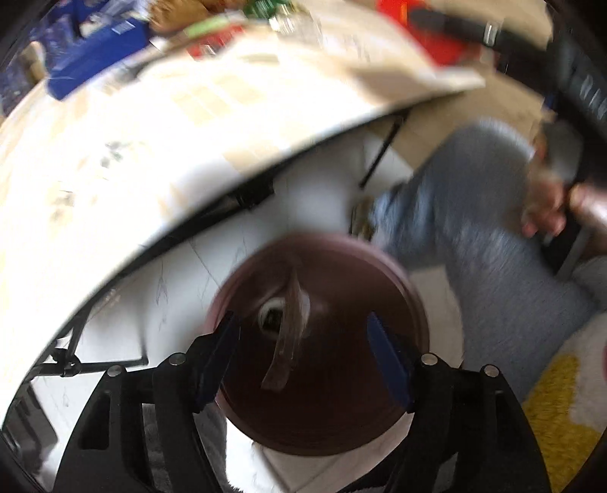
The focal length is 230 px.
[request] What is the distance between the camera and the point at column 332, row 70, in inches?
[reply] 5 inches.
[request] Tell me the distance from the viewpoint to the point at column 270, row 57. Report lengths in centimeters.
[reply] 13 centimeters.
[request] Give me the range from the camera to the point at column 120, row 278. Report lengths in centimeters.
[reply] 7 centimeters.
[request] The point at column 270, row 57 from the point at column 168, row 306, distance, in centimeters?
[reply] 56 centimeters.
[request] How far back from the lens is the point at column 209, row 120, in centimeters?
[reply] 10 centimeters.
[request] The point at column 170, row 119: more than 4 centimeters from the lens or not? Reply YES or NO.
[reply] YES.
